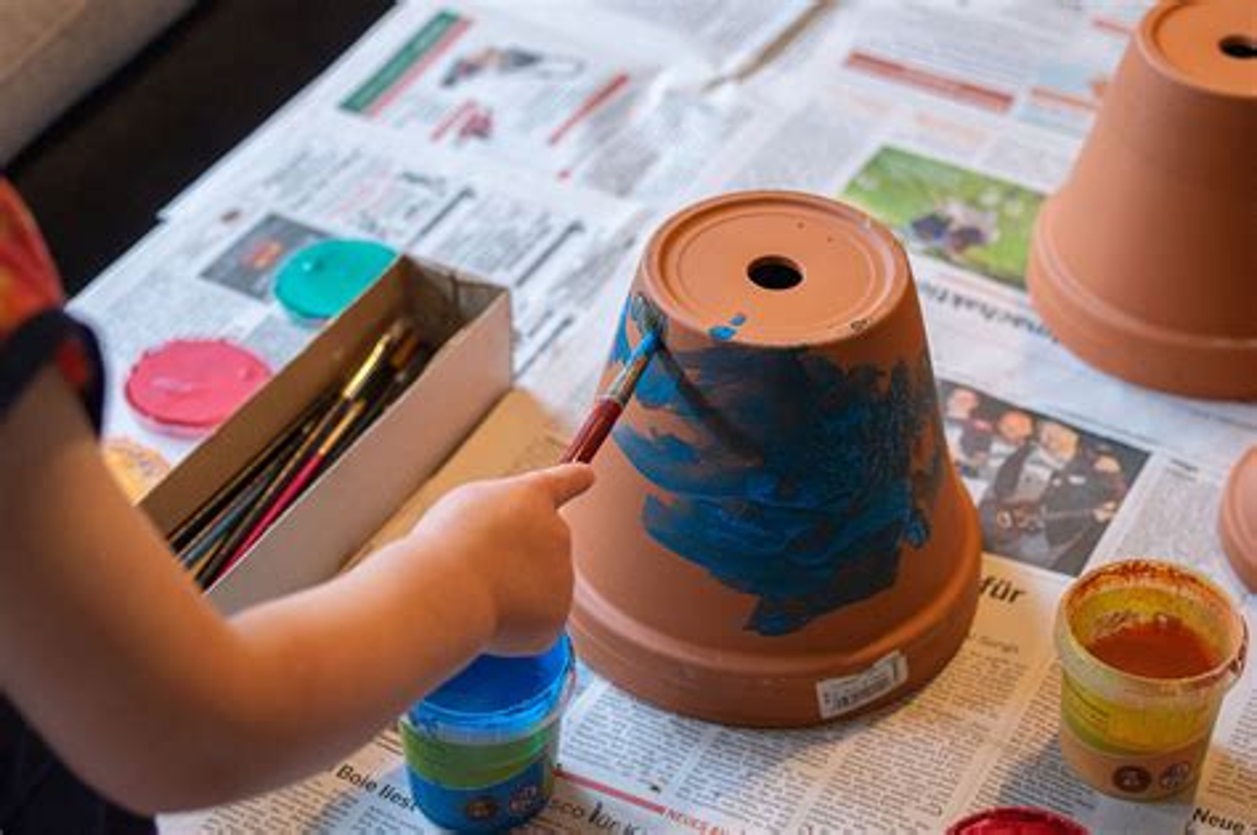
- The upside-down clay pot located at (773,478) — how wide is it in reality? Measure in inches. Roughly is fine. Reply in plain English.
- Close to 6 in.
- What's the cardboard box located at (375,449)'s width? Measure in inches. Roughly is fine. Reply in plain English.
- The cardboard box located at (375,449): about 3 in.
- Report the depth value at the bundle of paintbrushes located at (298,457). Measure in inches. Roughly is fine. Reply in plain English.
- I'd estimate 45 in.
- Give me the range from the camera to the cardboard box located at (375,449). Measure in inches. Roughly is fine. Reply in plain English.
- It's roughly 44 in from the lens.
